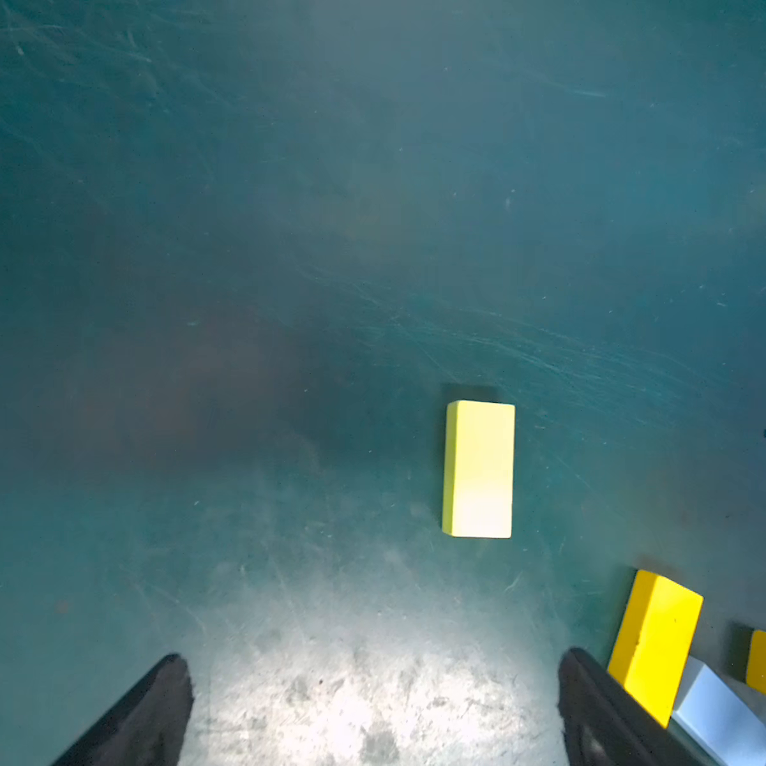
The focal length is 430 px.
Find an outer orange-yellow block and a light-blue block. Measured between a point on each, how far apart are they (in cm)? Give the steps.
Outer orange-yellow block: at (663, 608), depth ≈ 21.6 cm
Light-blue block: at (714, 716), depth ≈ 22.2 cm
Offset in the image plane ≈ 6.4 cm
Depth offset = 22.2 - 21.6 = 0.6 cm
Distance = √(offset in the image plane² + depth offset²) = √(6.4² + 0.6²) = 6.4 cm
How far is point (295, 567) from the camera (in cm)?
19.5
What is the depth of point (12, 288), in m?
0.182
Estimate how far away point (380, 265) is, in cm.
21.4
